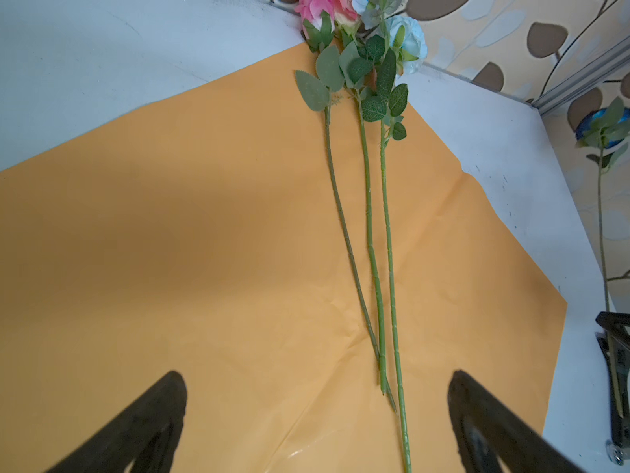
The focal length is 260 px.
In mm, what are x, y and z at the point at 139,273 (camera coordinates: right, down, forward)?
(-139, 28, 211)

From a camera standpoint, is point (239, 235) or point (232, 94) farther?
point (232, 94)

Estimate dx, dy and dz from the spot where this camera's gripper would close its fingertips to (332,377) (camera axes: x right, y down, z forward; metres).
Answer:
(0.016, 0.072, 0.153)

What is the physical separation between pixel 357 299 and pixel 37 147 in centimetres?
30.2

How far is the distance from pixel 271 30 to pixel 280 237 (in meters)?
0.27

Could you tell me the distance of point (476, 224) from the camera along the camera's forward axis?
397 millimetres

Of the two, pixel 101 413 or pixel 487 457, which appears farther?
pixel 101 413

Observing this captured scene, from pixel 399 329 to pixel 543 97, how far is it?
27.71 inches

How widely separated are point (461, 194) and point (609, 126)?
43.9 centimetres

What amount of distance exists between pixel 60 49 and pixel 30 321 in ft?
0.72

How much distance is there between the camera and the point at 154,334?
204 mm

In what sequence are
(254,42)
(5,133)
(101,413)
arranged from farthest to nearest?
(254,42)
(5,133)
(101,413)

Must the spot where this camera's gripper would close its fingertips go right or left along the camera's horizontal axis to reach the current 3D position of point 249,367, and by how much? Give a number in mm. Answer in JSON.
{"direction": "left", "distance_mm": 56}

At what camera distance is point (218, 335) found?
22.0 centimetres

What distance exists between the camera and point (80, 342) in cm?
18.6

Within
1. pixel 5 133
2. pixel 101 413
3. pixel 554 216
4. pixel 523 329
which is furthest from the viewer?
pixel 554 216

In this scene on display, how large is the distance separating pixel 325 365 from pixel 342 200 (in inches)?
6.56

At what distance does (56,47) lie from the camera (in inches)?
9.31

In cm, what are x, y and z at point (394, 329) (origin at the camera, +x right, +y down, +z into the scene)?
(8.5, 9.3, 28.0)

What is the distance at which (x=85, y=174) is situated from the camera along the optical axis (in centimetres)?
21.7

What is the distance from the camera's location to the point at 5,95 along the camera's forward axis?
21.1cm

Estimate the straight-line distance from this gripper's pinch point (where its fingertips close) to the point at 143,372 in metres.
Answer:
0.17

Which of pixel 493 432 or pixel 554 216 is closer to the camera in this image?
pixel 493 432

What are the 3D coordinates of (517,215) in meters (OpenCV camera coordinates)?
(0.348, -0.034, 0.450)

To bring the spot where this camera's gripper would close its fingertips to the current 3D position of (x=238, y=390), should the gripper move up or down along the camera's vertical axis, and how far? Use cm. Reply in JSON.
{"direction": "down", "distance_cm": 6.5}

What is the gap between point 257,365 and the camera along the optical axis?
225 mm

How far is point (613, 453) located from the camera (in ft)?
1.20
